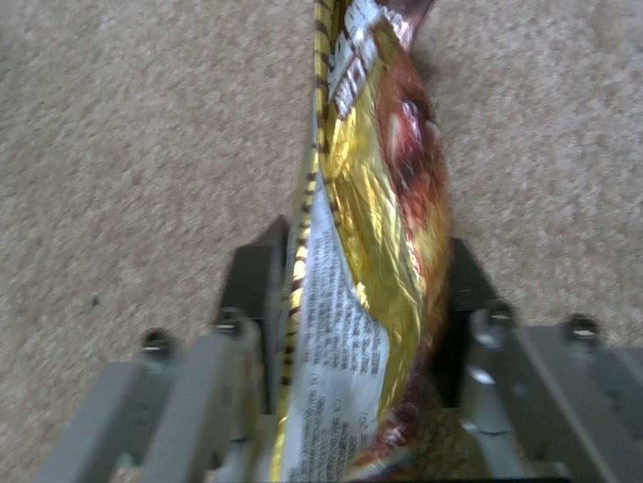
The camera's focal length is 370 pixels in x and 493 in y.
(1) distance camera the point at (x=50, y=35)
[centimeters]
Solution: 15.1 cm
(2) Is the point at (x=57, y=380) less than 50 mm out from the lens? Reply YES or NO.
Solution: NO
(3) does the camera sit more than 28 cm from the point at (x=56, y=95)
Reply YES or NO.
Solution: NO
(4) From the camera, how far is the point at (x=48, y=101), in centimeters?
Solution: 14.6 cm
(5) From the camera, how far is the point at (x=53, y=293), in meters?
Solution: 0.133 m
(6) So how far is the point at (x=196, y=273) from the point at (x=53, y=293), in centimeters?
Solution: 5.6 cm
